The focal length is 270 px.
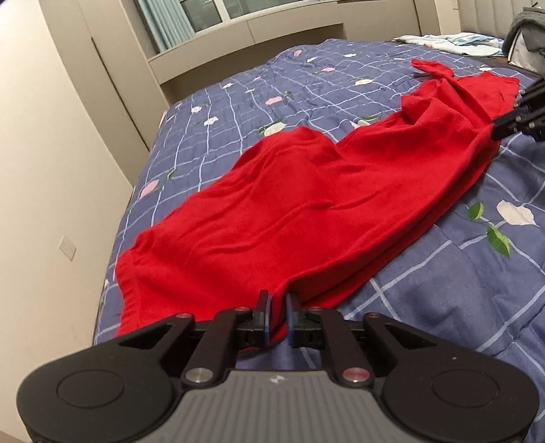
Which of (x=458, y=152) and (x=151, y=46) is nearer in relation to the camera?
(x=458, y=152)

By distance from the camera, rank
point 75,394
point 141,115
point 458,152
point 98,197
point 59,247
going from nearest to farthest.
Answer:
point 75,394, point 458,152, point 59,247, point 98,197, point 141,115

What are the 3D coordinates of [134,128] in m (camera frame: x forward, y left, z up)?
(1.575, 0.939, 0.644)

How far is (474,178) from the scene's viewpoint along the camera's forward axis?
194mm

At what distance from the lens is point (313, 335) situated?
9.7cm

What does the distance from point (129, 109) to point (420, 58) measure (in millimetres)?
1674

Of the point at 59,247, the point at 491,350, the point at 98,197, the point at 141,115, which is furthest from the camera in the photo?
the point at 141,115

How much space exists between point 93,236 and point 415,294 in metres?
1.441

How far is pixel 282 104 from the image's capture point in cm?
52.8

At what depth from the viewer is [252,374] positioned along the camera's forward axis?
59mm

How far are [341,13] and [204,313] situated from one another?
2022mm

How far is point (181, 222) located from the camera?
0.224 m

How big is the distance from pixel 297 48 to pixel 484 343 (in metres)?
1.327

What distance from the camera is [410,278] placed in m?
0.145

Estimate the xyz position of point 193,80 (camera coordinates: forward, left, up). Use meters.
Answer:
(1.654, 0.564, 1.008)

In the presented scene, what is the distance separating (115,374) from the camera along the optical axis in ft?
0.169

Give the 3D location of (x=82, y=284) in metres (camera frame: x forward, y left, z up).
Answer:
(0.956, 0.859, -0.269)

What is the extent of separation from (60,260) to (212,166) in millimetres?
983

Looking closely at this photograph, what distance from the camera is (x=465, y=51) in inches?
27.22

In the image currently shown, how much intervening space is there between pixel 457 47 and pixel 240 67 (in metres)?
1.394

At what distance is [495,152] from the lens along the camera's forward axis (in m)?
0.211

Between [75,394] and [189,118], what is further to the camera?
[189,118]
